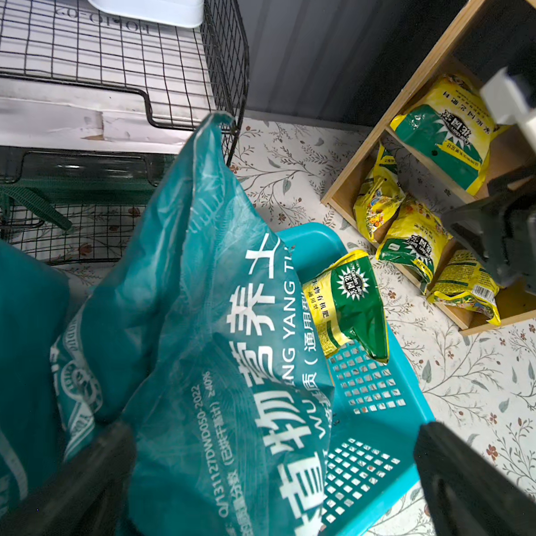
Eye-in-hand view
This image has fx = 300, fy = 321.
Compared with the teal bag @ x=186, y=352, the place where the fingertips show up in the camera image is lower.
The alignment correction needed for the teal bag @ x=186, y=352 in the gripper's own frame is 44 millimetres left and 20 millimetres down.
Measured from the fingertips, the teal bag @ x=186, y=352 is 77 millimetres away.
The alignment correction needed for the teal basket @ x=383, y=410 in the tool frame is 128 millimetres right and 203 millimetres down.
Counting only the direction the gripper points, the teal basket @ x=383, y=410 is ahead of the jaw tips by 175 millimetres.
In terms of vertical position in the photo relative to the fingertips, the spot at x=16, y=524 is further down.
